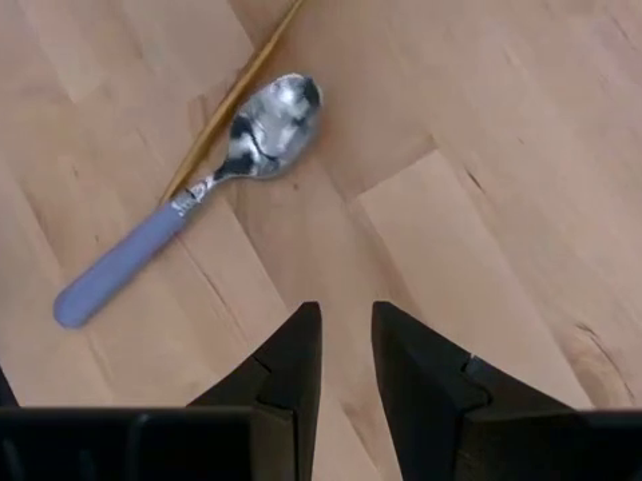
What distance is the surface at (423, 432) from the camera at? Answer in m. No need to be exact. 0.08 m.
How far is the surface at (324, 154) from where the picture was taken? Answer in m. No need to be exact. 0.19 m.
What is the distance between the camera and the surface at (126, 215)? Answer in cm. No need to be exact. 21 cm.
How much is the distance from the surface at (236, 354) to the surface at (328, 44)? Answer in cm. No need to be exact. 14 cm.
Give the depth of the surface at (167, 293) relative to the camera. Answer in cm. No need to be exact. 20 cm.
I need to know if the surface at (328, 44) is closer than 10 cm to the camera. No.
